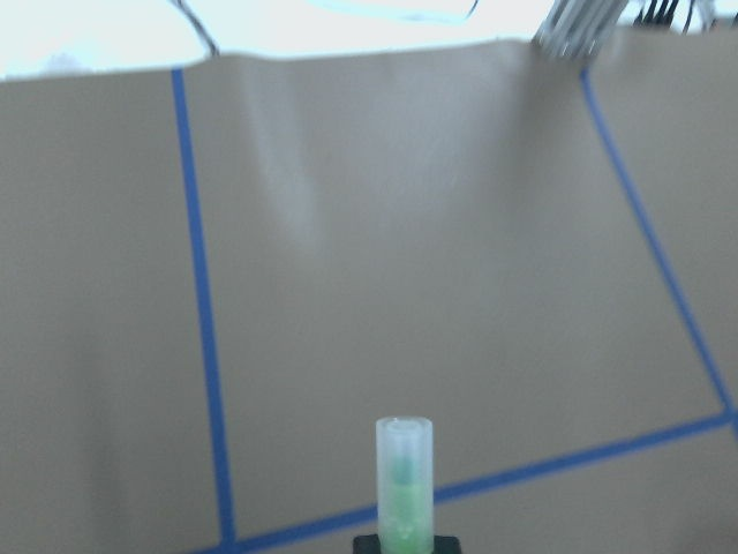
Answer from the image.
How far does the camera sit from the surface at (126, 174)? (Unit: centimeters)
~44.6 centimeters
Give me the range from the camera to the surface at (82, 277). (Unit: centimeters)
~40.7 centimeters
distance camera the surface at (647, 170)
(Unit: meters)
~0.528 meters
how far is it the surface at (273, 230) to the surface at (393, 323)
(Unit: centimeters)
~12.6 centimeters
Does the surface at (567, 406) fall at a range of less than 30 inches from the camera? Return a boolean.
true
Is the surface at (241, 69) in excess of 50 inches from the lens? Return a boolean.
false
